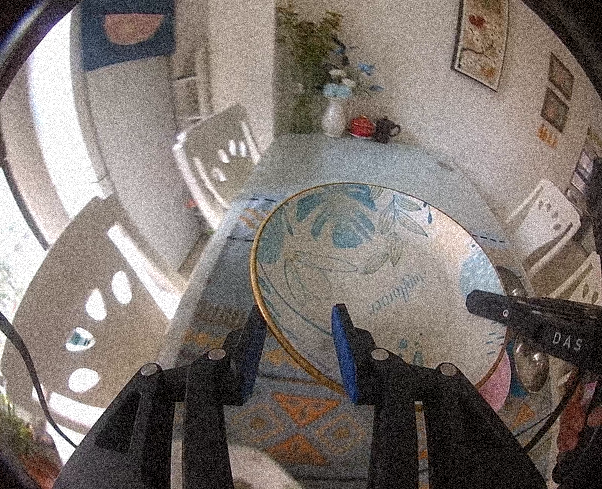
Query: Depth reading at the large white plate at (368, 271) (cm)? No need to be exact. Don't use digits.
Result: eighteen centimetres
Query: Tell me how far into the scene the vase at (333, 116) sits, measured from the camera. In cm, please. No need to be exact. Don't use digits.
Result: seventy-five centimetres
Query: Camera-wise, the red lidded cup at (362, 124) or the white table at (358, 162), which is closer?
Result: the white table
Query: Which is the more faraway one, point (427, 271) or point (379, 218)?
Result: point (379, 218)
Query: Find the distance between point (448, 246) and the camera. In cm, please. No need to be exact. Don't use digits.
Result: eighteen centimetres
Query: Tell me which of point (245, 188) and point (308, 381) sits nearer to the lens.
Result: point (308, 381)
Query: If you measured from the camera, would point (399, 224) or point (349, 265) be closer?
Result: point (349, 265)
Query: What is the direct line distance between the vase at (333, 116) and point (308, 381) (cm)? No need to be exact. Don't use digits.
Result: eighty-four centimetres
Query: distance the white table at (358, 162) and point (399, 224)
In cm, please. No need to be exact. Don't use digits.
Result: fifty-four centimetres
